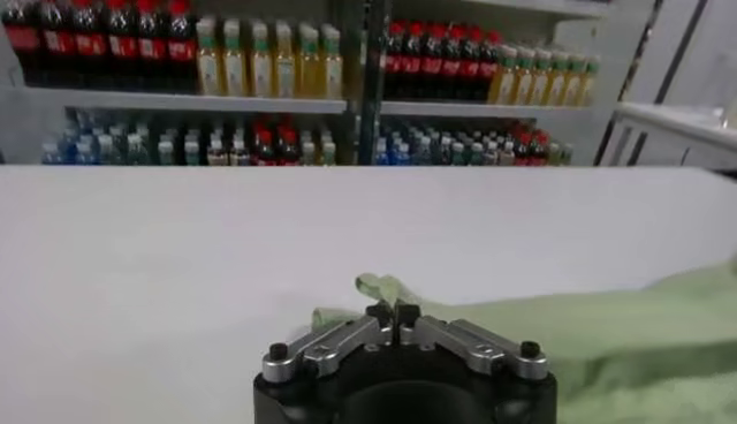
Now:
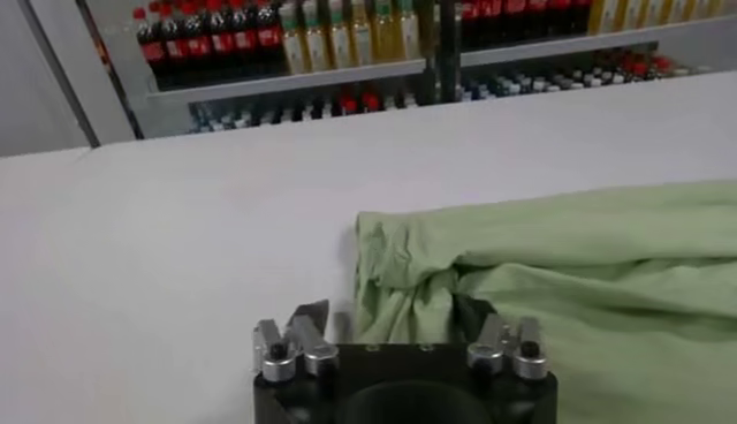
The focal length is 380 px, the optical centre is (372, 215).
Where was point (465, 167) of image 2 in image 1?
[409, 245]
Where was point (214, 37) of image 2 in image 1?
[112, 38]
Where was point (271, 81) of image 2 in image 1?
[177, 97]
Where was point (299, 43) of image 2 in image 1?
[216, 63]
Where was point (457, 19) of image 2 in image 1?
[381, 70]
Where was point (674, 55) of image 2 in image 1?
[549, 131]
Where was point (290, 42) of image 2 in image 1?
[206, 60]
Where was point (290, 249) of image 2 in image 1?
[228, 343]
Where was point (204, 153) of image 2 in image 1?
[104, 195]
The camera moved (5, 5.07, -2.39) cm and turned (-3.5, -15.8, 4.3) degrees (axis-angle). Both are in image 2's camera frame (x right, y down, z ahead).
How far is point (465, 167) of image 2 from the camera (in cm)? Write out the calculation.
Same point in image 1: (409, 245)
Lens distortion: small
Without the rotation = (409, 245) rotated by (3.5, 15.8, -4.3) degrees = (522, 216)
Shift in x = 522 - 465 = 57 px
Pixels from centre = 522 - 372 = 150 px
Depth = (focal length * move right - pixels from centre * move ahead) / shift = (380 * 5 - 150 * (-2.39)) / 57 = (1900 - (-358.5)) / 57 = 2258.5 / 57 = 39.6 cm
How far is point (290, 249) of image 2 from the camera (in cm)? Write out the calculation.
Same point in image 1: (228, 343)
Lens distortion: small
Without the rotation = (228, 343) rotated by (3.5, 15.8, -4.3) degrees = (349, 317)
Shift in y = 317 - 249 = 68 px
Pixels from centre = 317 - 215 = 102 px
Depth = (focal length * move down - pixels from centre * move ahead) / shift = (380 * 5.07 - 102 * (-2.39)) / 68 = (1926.6 - (-243.78)) / 68 = 2170.38 / 68 = 31.9 cm
